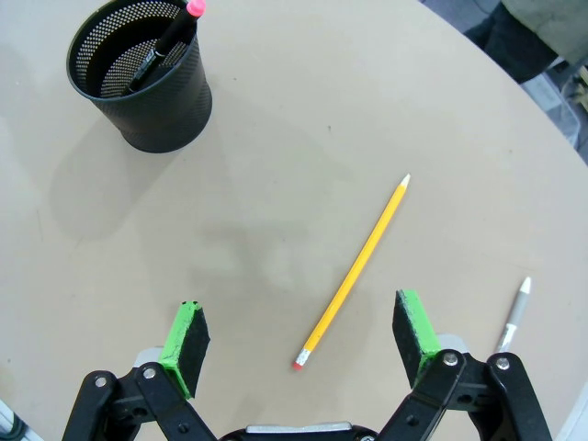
Report the point-to-point distance between the orange pencil at pixel x=354, y=272 and the pen holder at pixel x=163, y=115. In centimetres, please.
Answer:
I get 17 cm.
How far is point x=487, y=233 from me, looking through this camera (centimetres)?
Answer:
Point x=487, y=233 sits about 28 cm away.
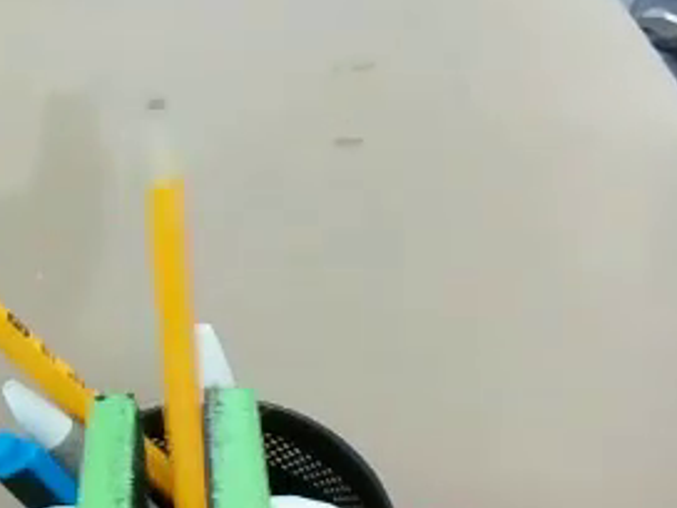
Report the point-to-point distance between point x=446, y=235 and point x=344, y=265. In centimetres, please.
Answer:
I get 5 cm.
How far is point x=123, y=506 from me, looking through this camera (centimetres)?
Answer:
Point x=123, y=506 sits about 11 cm away.
